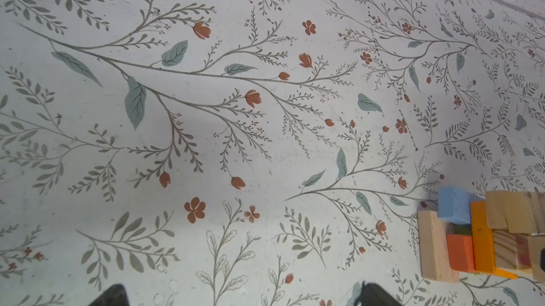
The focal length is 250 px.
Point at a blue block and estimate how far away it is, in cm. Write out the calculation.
Position in the image: (455, 198)
Edges: (451, 222), (463, 189)
Span in the image = sqrt((463 - 451)**2 + (222 - 189)**2) = 35 px
Real span ~ 3.2 cm
Depth = focal length * real span / span in the image = 250 * 3.2 / 35 = 22.9 cm
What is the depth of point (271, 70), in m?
0.239
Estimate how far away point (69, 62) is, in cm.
18.8
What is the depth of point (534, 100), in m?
0.363
